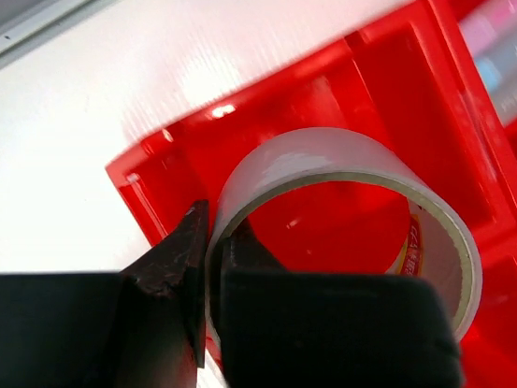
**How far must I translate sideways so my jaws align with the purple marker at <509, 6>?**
Estimate: 17.0 centimetres right.

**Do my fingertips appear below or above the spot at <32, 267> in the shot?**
In the shot, the fingertips are above the spot at <32, 267>.

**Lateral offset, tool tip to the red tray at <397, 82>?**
From here, 9.3 centimetres right.

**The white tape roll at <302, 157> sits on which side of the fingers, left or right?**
Right, as far as I can tell.

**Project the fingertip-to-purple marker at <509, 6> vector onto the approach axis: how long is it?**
Approx. 13.6 centimetres.

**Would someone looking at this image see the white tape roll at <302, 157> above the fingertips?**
Yes.

